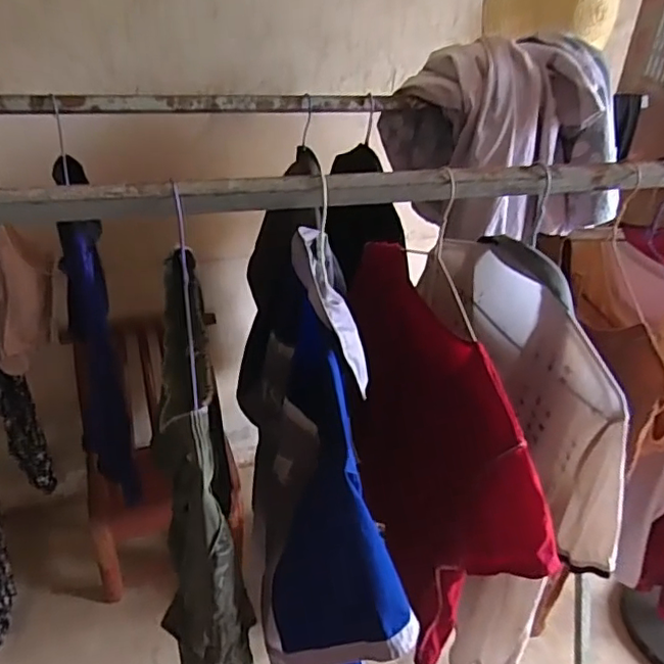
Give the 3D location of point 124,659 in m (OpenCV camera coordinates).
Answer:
(-0.510, 0.803, 1.459)

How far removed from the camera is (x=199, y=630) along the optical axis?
608 mm

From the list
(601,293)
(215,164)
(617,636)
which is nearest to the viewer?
(601,293)

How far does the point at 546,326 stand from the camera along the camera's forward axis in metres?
0.73

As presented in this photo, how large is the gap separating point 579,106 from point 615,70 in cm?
104.0

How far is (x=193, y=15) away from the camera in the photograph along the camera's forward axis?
1.39 meters

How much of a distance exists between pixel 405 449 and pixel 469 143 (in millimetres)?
618

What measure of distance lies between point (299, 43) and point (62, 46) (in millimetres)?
558

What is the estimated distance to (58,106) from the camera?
3.182ft

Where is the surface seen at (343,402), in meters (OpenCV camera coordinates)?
(0.011, 0.068, 0.574)

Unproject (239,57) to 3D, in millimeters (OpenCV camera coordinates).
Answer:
(-230, -683, 1481)

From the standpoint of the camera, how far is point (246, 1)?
141.4cm

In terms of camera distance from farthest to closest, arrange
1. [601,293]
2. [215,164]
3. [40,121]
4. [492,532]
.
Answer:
[215,164]
[40,121]
[601,293]
[492,532]

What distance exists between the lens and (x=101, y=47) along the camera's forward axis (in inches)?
51.72

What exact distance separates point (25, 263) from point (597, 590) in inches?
66.54

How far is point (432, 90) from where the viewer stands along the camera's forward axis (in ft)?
3.90

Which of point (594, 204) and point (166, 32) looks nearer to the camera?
point (594, 204)

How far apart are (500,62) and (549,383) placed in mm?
681

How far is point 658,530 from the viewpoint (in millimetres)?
937

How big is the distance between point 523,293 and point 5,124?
997mm

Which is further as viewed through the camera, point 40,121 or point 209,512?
point 40,121

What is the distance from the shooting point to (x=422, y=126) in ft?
4.19

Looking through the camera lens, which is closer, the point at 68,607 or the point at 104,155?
the point at 104,155
